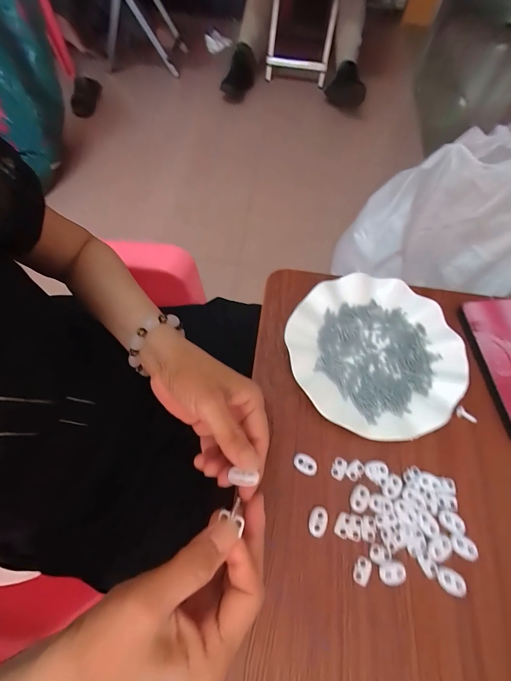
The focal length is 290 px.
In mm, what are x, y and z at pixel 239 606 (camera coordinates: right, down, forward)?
(-10, 159, 176)

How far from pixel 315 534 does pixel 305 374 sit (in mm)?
147

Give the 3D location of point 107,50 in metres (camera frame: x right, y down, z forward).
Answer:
(-0.663, -1.303, 1.320)

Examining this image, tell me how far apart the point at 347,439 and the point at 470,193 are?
1.689ft

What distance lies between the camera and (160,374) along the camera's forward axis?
24.3 centimetres

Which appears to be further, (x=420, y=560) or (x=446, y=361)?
(x=446, y=361)

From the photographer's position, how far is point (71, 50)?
1.386m

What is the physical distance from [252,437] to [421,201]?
0.639 metres

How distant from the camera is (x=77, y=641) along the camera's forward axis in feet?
0.550

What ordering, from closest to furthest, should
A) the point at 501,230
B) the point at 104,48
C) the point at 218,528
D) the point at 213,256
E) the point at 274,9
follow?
the point at 218,528 → the point at 501,230 → the point at 274,9 → the point at 104,48 → the point at 213,256

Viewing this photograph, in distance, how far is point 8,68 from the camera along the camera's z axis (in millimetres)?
868

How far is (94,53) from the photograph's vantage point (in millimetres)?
1374

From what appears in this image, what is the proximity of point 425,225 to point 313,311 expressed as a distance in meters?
0.413

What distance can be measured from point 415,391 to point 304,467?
0.143m

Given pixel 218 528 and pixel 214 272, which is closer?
pixel 218 528

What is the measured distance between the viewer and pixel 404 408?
0.303m

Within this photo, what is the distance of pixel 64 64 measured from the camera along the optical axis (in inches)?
51.13

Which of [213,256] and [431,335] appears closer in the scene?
[431,335]

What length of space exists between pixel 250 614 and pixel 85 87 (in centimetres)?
181.0

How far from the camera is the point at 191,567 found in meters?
0.173

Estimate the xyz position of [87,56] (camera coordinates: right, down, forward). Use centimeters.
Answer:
(-79.6, -134.4, 139.4)

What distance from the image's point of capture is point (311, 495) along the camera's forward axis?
0.281 meters

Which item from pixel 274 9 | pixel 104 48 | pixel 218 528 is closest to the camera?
pixel 218 528
